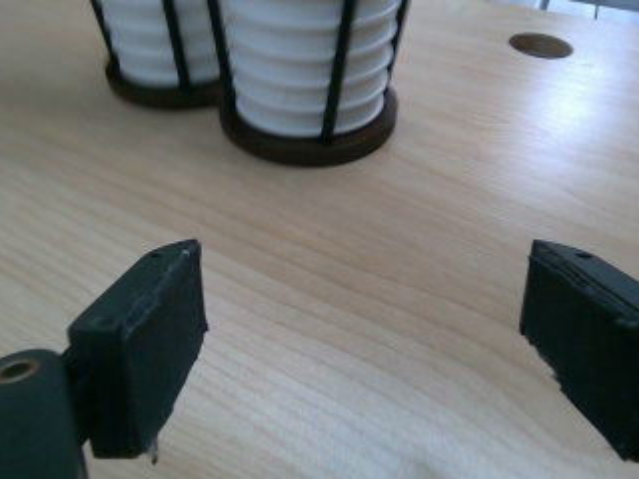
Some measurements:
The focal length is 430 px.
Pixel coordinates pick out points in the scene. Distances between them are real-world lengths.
The Euclidean distance from the spot at (252, 280) to the spot at (346, 64) measures 11.3 cm.
The camera is separated from the spot at (558, 254) by 8.7 cm.
Between the spot at (166, 86) and the spot at (346, 64), the greater distance from the camera belongs to the spot at (166, 86).
Measured from the camera, the spot at (552, 198) is 22.0 cm away.
The spot at (166, 86) and the spot at (558, 254) sit about 25.3 cm from each other.
The spot at (252, 280) has a depth from the camera of 18.6 cm.
By my estimate, the spot at (164, 430) is 14.4 cm from the camera.
By my estimate, the spot at (324, 24) is 19.0 cm from the camera.
